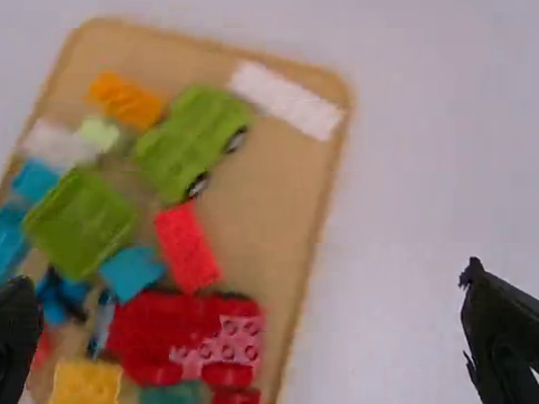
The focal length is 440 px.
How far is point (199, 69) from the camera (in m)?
0.39
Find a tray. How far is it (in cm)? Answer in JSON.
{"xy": [274, 193], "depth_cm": 35.3}
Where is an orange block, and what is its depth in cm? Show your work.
Pixel: (125, 101)
Edges: (115, 120), (135, 82)
Apparent span = √((135 − 115)² + (120 − 82)²) = 43 px
Actual span ≈ 3.6 cm
Depth = focal length × actual span ÷ apparent span = 440 × 3.6 ÷ 43 = 36.8 cm
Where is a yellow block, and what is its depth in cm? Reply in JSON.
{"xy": [86, 384], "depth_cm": 30.1}
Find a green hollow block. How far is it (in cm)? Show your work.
Pixel: (82, 223)
Edges: (49, 256), (116, 189)
Apparent span = √((116 − 49)² + (256 − 189)²) = 95 px
Actual span ≈ 6.8 cm
Depth = focal length × actual span ÷ apparent span = 440 × 6.8 ÷ 95 = 31.5 cm
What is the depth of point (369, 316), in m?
0.32
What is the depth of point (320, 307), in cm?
32.8
